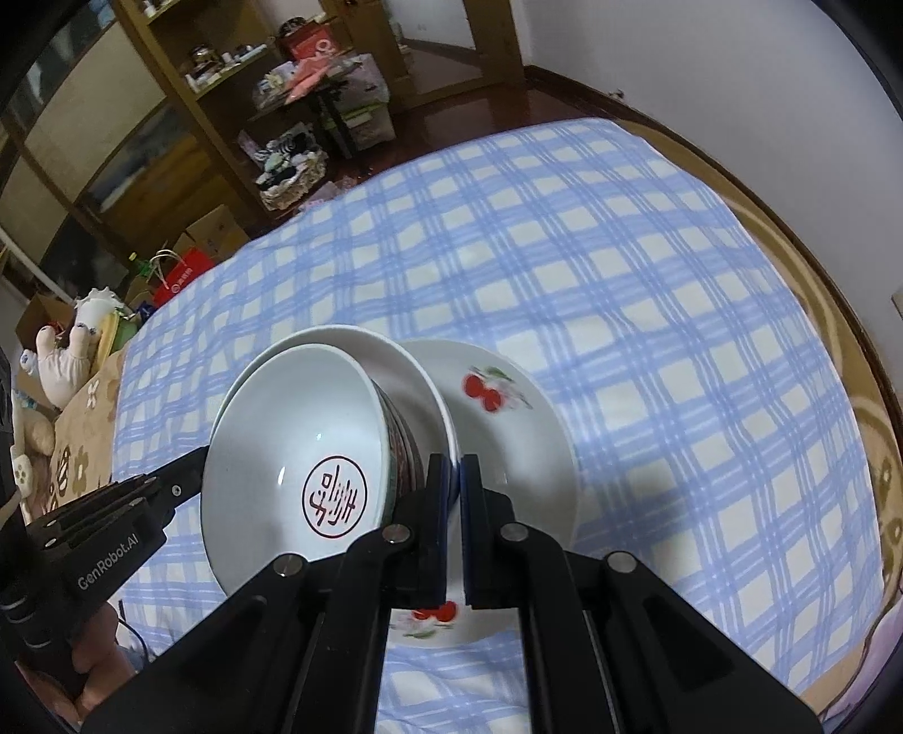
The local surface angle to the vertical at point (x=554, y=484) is 46°.
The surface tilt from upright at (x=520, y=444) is 59°.
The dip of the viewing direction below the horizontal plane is 60°.
